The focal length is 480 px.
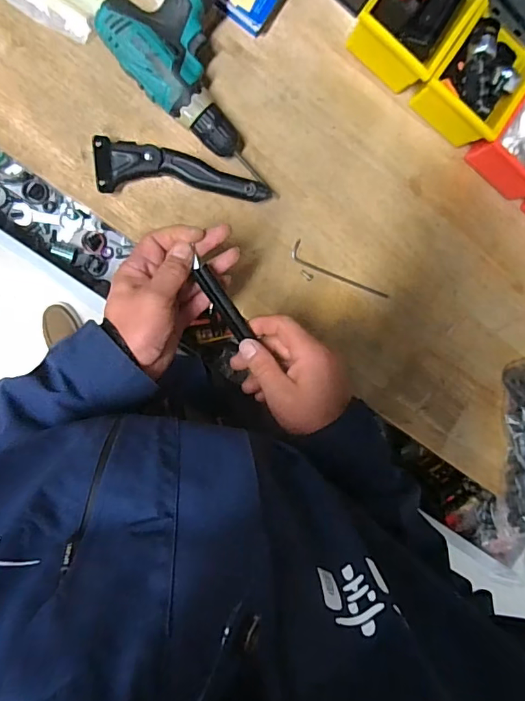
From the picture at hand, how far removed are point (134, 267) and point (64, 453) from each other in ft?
0.601

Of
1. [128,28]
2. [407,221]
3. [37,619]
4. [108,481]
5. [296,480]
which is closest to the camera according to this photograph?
[37,619]

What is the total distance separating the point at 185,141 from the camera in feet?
1.812

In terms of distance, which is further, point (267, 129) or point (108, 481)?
point (267, 129)

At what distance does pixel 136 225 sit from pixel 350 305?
0.934 ft

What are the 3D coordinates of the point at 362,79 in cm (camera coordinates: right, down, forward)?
(12.1, -33.1, 58.9)

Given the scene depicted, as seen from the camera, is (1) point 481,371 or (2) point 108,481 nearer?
(2) point 108,481

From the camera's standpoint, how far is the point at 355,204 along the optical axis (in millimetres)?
608

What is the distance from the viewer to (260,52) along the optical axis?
558mm

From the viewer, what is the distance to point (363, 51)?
577 mm

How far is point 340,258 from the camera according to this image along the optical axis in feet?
2.016

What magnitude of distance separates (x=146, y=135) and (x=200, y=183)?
8.4cm

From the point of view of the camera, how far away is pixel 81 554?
236mm

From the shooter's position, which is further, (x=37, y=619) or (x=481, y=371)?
(x=481, y=371)

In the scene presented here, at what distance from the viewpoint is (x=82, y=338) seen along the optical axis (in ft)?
1.238

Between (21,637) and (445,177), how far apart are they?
652mm

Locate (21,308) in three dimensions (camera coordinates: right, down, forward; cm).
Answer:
(-69.2, -12.1, 133.6)

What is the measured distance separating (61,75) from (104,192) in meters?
0.133

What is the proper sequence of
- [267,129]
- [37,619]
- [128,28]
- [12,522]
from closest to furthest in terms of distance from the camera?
[37,619]
[12,522]
[128,28]
[267,129]

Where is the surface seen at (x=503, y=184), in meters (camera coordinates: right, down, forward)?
(0.325, -0.224, 0.661)

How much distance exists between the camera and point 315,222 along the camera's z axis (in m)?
0.600

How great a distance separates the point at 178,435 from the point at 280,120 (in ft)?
1.392

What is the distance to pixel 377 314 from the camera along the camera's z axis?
0.635 metres
